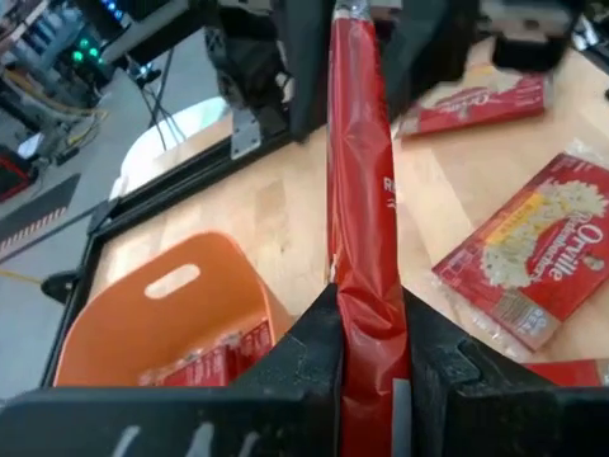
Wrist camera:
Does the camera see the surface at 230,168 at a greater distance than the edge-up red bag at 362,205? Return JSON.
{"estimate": true}
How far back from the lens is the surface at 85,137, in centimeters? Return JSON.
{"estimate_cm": 375.2}
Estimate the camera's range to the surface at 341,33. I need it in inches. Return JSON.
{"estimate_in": 4.2}
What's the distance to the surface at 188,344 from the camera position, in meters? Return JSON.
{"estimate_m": 0.436}
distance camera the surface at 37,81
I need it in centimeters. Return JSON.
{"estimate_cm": 398.7}
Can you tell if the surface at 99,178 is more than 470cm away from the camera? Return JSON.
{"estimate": false}
